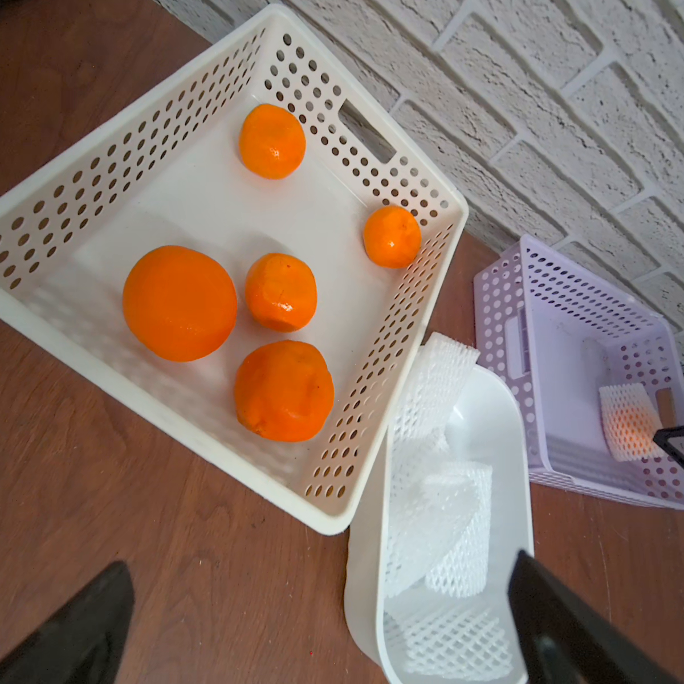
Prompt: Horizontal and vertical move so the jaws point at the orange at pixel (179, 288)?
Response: The move is 9.7 centimeters to the left and 0.8 centimeters up.

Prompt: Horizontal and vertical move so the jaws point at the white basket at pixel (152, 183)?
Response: The move is 14.5 centimeters to the left and 6.1 centimeters up.

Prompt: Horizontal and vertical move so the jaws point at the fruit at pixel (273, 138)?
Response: The move is 4.6 centimeters to the left and 9.3 centimeters up.

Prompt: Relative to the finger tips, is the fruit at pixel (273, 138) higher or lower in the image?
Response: In the image, the fruit at pixel (273, 138) appears higher than the finger tips.

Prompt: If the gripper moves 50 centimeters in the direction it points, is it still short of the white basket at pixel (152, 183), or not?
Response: Nope

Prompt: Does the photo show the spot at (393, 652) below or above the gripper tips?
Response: In the photo, the spot at (393, 652) is below the gripper tips.

